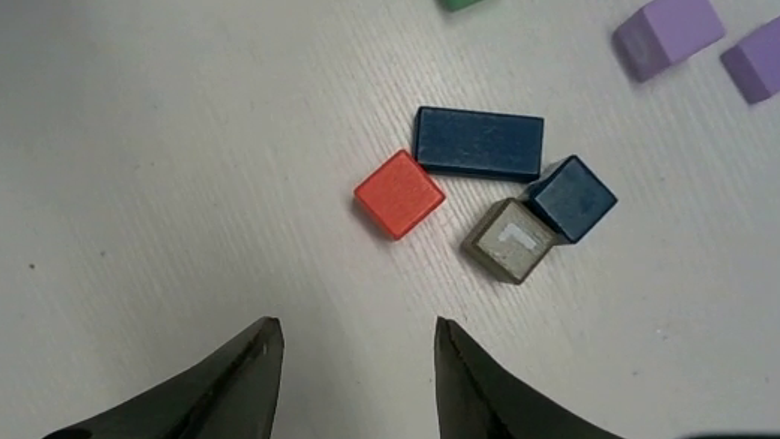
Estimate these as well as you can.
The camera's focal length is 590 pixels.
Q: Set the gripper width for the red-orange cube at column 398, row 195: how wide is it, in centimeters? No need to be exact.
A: Roughly 3 cm
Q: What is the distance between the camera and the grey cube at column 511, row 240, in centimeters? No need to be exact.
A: Roughly 26 cm
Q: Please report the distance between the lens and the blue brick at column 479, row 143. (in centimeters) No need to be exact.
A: Roughly 27 cm
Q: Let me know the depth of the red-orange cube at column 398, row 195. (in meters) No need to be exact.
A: Roughly 0.26 m
